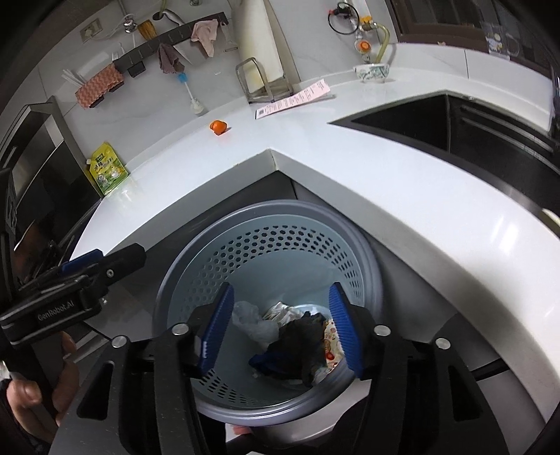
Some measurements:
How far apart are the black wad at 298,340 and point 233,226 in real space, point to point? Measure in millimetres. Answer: Approx. 224 mm.
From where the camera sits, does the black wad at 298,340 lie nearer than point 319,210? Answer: No.
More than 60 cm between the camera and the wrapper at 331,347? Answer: No.
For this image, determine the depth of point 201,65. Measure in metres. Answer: Approx. 0.553 m.
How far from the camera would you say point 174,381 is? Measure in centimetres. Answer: Approx. 4.8 cm.
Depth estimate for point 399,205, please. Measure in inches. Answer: Approx. 5.2 in.
